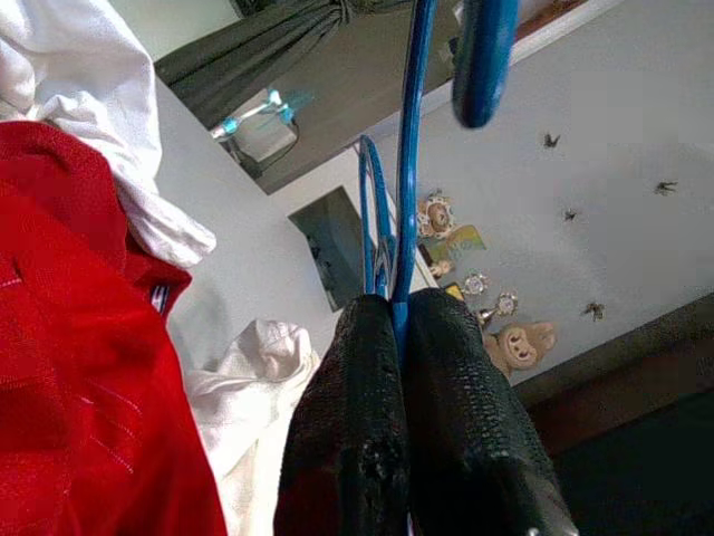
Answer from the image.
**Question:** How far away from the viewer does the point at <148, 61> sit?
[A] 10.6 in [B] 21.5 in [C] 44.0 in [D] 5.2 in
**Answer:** [A] 10.6 in

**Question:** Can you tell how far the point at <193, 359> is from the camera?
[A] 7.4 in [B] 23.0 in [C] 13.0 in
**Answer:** [C] 13.0 in

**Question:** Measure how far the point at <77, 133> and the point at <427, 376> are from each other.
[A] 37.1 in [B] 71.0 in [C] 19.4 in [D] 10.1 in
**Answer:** [D] 10.1 in

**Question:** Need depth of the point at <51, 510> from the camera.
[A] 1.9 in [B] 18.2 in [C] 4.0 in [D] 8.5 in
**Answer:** [C] 4.0 in

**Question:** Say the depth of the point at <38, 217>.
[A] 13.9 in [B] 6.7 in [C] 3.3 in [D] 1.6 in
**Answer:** [B] 6.7 in

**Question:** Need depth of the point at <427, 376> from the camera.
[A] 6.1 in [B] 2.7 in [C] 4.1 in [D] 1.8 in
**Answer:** [B] 2.7 in

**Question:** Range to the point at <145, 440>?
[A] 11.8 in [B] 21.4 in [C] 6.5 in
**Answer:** [C] 6.5 in

